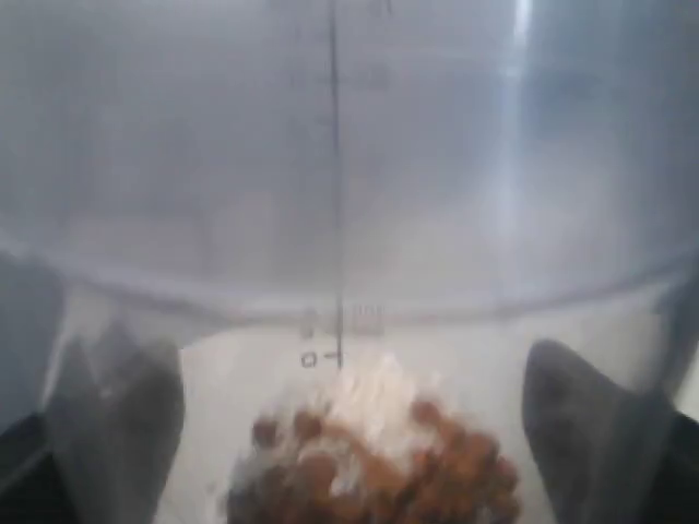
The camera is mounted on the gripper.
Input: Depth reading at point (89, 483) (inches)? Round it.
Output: Close to 3 inches.
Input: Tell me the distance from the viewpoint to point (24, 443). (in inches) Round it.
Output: Roughly 3 inches.
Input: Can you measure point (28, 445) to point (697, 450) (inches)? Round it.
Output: That's roughly 4 inches.
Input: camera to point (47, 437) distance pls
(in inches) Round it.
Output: It's about 3 inches away.
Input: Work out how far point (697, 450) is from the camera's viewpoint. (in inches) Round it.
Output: Roughly 3 inches.
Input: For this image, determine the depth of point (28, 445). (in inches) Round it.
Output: That's 3 inches.
